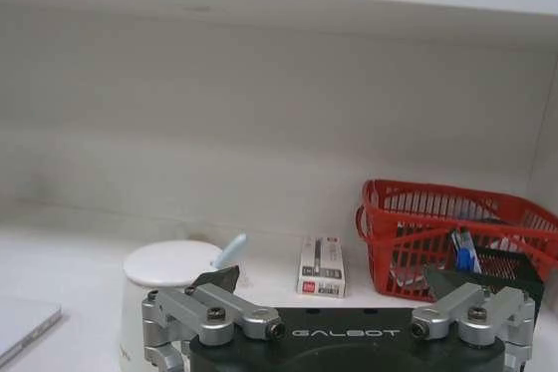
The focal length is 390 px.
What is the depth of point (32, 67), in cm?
62.7
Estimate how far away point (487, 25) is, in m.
0.40
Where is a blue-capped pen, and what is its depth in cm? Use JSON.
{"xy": [461, 250], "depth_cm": 32.4}
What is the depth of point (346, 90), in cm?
58.8
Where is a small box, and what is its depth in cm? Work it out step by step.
Pixel: (321, 265)
Edges: (299, 267), (344, 267)
Size in pixels = 344 - 299 = 45 px
Actual size ≈ 5.8 cm
Distance from the camera = focal length × actual size / size in pixels = 390 × 5.8 / 45 = 50.3 cm
